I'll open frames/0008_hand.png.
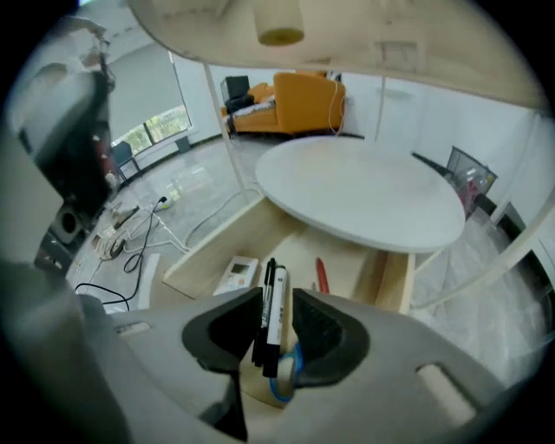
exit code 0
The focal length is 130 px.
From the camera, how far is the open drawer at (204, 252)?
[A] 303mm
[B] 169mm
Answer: B
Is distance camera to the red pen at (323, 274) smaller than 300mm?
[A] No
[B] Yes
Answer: B
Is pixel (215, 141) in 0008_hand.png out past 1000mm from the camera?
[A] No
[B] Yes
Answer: B
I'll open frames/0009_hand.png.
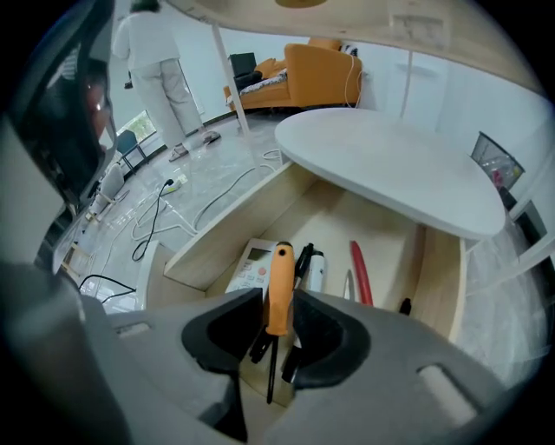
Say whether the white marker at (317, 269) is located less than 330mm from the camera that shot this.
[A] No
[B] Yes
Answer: B
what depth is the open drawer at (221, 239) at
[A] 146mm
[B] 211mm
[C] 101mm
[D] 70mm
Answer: A
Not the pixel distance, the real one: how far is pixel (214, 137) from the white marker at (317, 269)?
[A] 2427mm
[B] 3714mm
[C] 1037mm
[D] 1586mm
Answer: D
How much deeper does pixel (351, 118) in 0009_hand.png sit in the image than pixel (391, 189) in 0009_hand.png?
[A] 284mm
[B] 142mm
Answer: B
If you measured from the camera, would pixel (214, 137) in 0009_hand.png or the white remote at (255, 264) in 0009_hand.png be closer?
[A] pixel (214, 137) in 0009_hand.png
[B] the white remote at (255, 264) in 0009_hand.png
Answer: B
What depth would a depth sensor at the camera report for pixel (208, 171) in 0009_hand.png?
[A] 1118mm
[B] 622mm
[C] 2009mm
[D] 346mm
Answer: B
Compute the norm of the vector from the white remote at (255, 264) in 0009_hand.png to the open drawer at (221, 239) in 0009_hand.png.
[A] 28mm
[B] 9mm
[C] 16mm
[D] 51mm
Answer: D
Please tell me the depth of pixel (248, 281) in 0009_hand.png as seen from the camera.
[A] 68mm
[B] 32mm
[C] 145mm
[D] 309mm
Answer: C
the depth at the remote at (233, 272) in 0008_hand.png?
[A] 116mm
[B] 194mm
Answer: B
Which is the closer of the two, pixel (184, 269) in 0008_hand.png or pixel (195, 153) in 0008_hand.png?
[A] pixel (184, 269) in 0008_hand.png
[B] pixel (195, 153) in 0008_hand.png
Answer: A
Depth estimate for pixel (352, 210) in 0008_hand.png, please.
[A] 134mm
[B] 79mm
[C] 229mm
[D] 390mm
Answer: A
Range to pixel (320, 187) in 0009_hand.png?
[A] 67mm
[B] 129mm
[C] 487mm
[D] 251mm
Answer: D
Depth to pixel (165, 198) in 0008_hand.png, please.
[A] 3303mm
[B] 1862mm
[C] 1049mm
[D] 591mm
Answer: D
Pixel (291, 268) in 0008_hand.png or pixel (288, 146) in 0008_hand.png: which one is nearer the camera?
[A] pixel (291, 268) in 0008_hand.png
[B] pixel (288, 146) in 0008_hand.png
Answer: A
